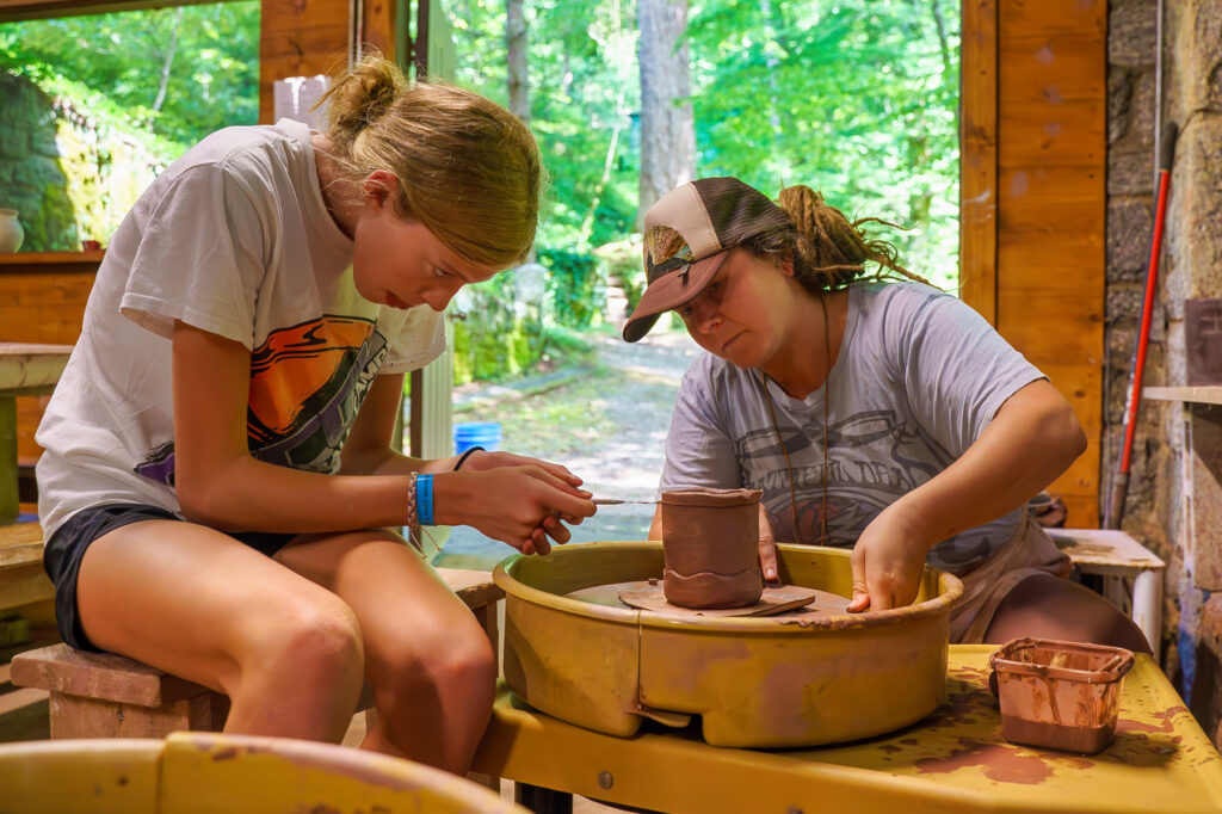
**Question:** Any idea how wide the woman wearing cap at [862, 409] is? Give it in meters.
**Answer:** 0.53

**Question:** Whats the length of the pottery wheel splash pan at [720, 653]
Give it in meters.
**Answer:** 0.43

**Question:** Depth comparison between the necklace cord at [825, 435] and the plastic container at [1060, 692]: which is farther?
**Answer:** necklace cord

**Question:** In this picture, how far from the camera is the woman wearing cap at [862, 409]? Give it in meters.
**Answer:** 1.94

